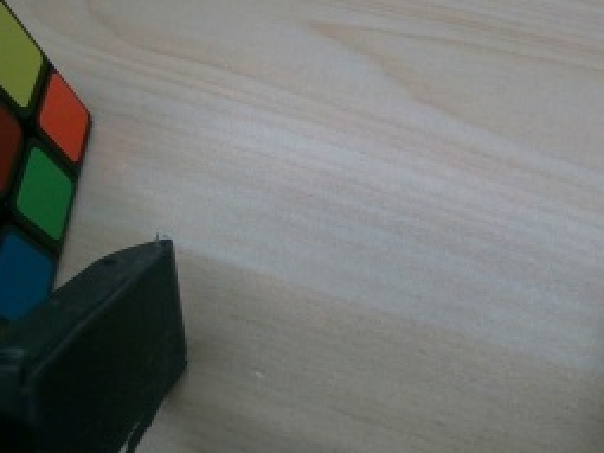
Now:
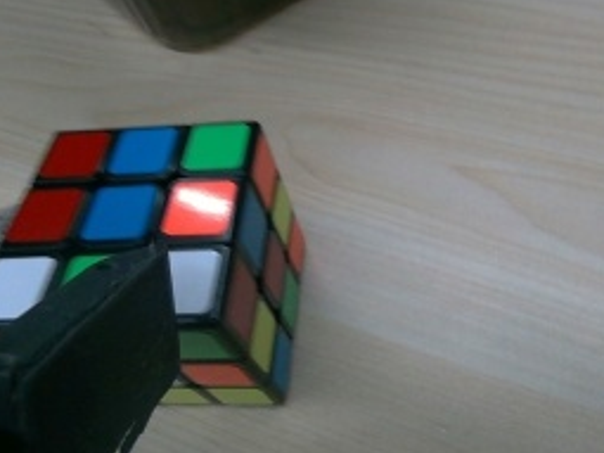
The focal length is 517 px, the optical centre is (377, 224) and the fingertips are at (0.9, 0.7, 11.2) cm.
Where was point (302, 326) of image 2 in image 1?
[73, 236]
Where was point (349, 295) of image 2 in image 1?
[146, 192]
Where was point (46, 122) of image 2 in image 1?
out of view
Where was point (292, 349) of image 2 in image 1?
[56, 270]
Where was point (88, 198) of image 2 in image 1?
out of view
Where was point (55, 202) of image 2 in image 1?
out of view
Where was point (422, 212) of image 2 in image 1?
[263, 81]
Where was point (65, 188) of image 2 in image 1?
out of view
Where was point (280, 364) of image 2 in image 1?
[10, 286]
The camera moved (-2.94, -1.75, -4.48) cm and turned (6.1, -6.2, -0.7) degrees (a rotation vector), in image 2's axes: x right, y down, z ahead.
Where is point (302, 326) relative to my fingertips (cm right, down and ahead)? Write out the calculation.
Match in image 1: (73, 236)
Lens distortion: small
Without the rotation = (73, 236) rotated by (-6.1, 6.2, 0.7) degrees = (142, 286)
Parallax in x = 142 − 302 = -160 px
Pixels from centre = 142 − 377 = -235 px
Depth = (focal length × move right − pixels from centre × move ahead) / parallax = (517 × (-2.94) − (-235) × (-4.48)) / (-160) = (-1519.98 − 1052.8) / (-160) = -2572.78 / (-160) = 16.1 cm
Right of the camera = (x − centre x) × depth / focal length = (302 − 377) × 16.1 / 517 = -2.3 cm
Down from the camera = (y − centre y) × depth / focal length = (326 − 224) × 16.1 / 517 = 3.2 cm
Offset = (right, down, depth) − fingertips = (-2.3, 3.2, 16.1) − (0.9, 0.7, 11.2) = (-3.2, 2.5, 4.9) cm
Between the fingers? no
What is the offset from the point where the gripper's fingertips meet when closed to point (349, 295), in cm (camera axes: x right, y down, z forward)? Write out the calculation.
Match in image 1: (146, 192)
Lens distortion: small
Without the rotation = (146, 192) rotated by (-6.1, 6.2, 0.7) degrees = (211, 245)
Parallax in x = 211 − 349 = -138 px
Pixels from centre = 211 − 377 = -166 px
Depth = (focal length × move right − pixels from centre × move ahead) / parallax = (517 × (-2.94) − (-166) × (-4.48)) / (-138) = (-1519.98 − 743.68) / (-138) = -2263.66 / (-138) = 16.4 cm
Right of the camera = (x − centre x) × depth / focal length = (349 − 377) × 16.4 / 517 = -0.9 cm
Down from the camera = (y − centre y) × depth / focal length = (295 − 224) × 16.4 / 517 = 2.3 cm
Offset = (right, down, depth) − fingertips = (-0.9, 2.3, 16.4) − (0.9, 0.7, 11.2) = (-1.8, 1.6, 5.2) cm
Between the fingers? no
